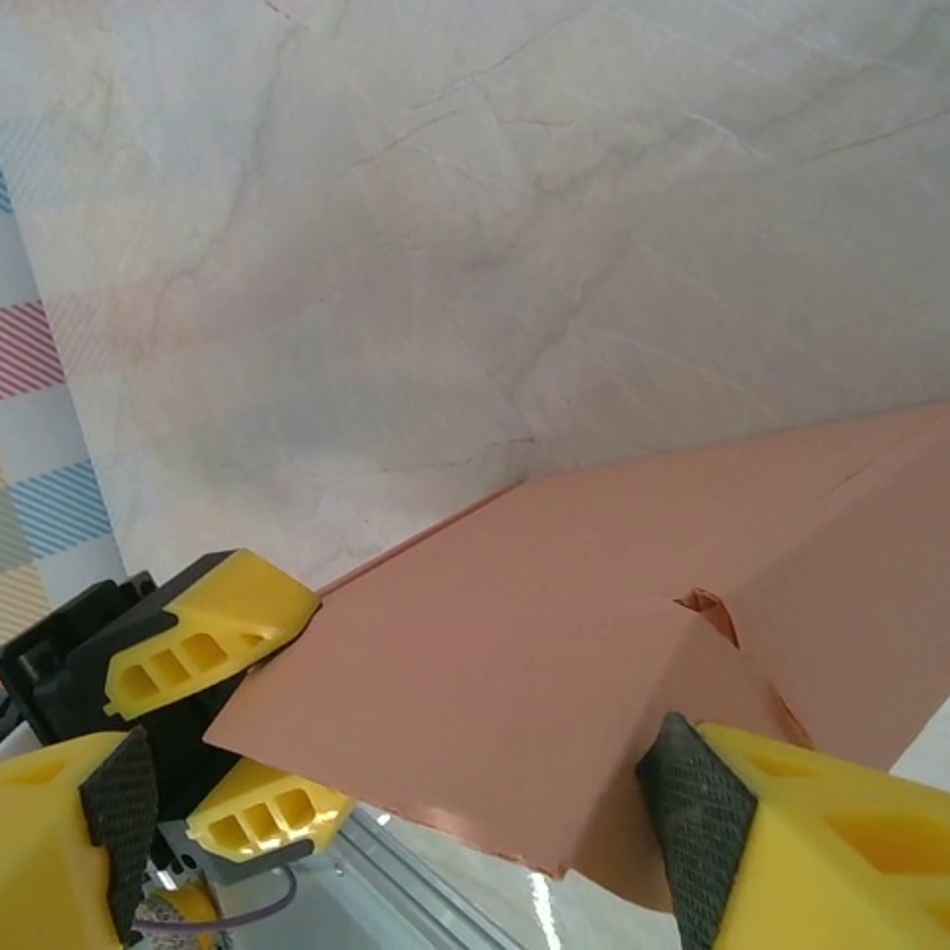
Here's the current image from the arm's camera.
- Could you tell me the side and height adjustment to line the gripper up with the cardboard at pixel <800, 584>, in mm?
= right 61 and up 6
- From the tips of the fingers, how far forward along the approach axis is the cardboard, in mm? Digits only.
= 31
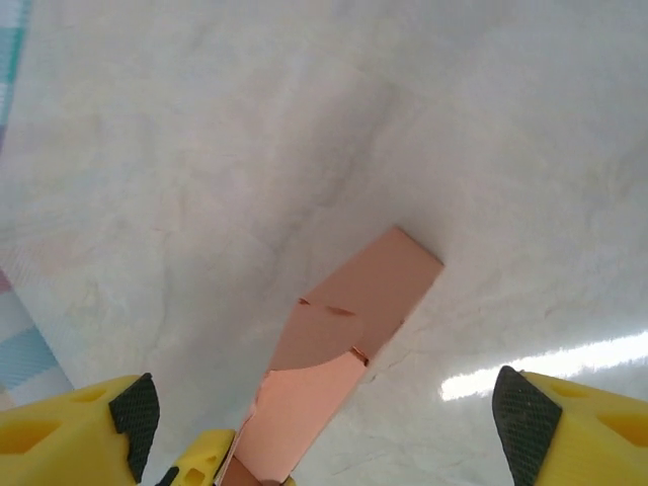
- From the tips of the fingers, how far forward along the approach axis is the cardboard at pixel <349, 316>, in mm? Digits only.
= 75
